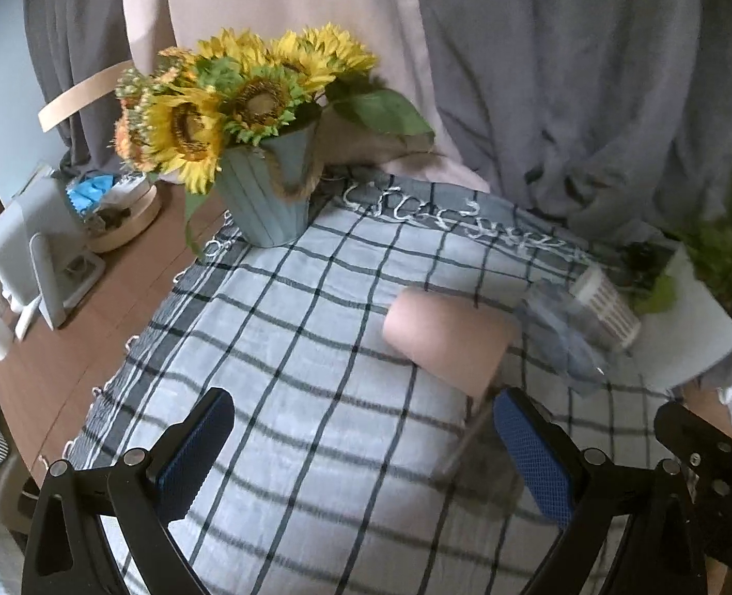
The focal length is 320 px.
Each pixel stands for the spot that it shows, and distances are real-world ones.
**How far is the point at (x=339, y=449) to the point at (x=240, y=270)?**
~24.2 cm.

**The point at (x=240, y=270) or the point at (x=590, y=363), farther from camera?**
The point at (x=240, y=270).

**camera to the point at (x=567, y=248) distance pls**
~38.0 cm.

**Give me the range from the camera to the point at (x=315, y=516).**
~20.4 cm.

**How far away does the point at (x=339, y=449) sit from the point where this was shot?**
~24.2 cm.

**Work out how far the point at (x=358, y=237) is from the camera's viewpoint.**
~41.1 cm.

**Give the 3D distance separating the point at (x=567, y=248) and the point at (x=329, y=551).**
~45.4 cm.

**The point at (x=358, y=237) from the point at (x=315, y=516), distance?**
~32.7 cm.

